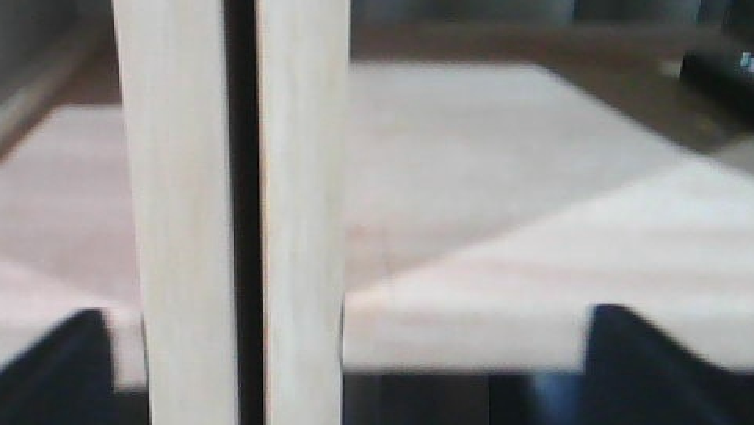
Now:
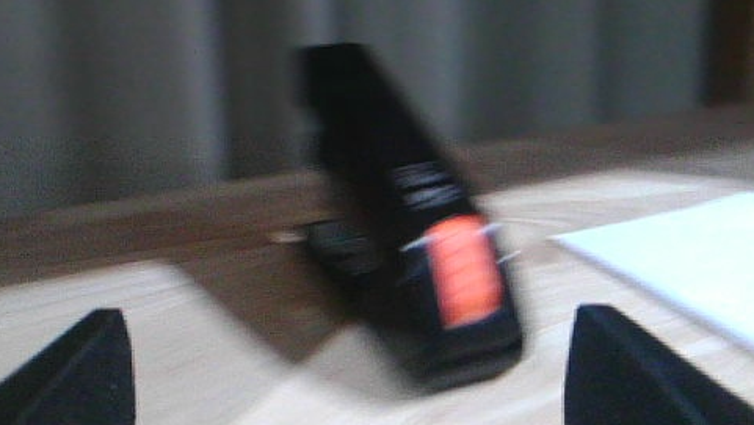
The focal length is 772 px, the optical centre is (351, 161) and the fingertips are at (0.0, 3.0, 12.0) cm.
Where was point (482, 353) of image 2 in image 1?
out of view
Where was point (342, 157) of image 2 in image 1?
out of view
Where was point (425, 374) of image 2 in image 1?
out of view
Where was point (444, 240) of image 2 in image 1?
out of view
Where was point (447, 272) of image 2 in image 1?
out of view
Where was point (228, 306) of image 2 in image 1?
[616, 105]
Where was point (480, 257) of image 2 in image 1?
out of view
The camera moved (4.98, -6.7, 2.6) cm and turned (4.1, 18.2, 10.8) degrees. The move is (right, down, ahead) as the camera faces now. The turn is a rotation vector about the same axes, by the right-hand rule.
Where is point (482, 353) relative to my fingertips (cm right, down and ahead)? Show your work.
Same point in image 1: out of view, so can't triangulate
Depth: about 23.8 cm
Right of the camera = (x - centre x) * depth / focal length = (482 - 351) * 23.8 / 772 = 4.0 cm
Down from the camera = (y - centre y) * depth / focal length = (353 - 161) * 23.8 / 772 = 5.9 cm
Offset = (right, down, depth) - fingertips = (4.0, 5.9, 23.8) - (0.0, 3.0, 12.0) = (4.0, 2.9, 11.8) cm
Is that point where the fingertips would close? no
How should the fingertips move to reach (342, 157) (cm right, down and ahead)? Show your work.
Same point in image 1: out of view, so can't triangulate
Depth: about 28.9 cm
Right of the camera = (x - centre x) * depth / focal length = (342 - 351) * 28.9 / 772 = -0.3 cm
Down from the camera = (y - centre y) * depth / focal length = (157 - 161) * 28.9 / 772 = -0.1 cm
Offset = (right, down, depth) - fingertips = (-0.3, -0.1, 28.9) - (0.0, 3.0, 12.0) = (-0.3, -3.1, 16.9) cm
Is that point where the fingertips would close? no
